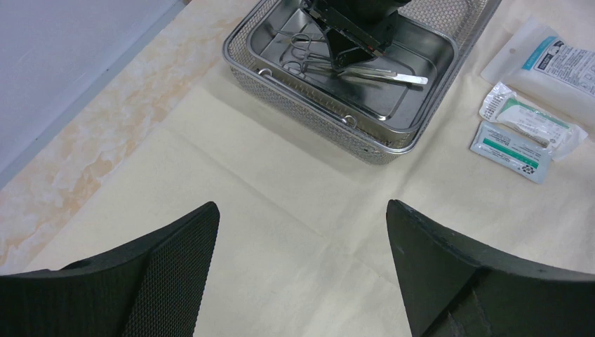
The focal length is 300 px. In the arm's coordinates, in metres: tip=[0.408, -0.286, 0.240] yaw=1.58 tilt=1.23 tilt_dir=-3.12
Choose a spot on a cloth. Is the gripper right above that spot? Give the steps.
Cloth: pixel (302, 281)
Where the gripper would land: (308, 251)
Gap right in the picture ≈ -0.006 m
Gap up in the picture ≈ -0.033 m
Picture right, in the arm's axes = (cos(yaw), sin(yaw)) = (cos(1.58), sin(1.58)) = (-0.009, 1.000)
Picture up, in the arm's axes = (-sin(yaw), cos(yaw)) = (-1.000, -0.009)
Move = gap right × picture right + gap up × picture up = -0.006 × (-0.009, 1.000) + (-0.033) × (-1.000, -0.009) = (0.033, -0.006) m
Goal = tip + move = (0.408, -0.286) + (0.033, -0.006) = (0.441, -0.292) m
Distance to move = √(0.033² + (-0.006)²) = 0.034 m
Lined up (within 0.02 m)? 0.034 ≥ 0.02, so no
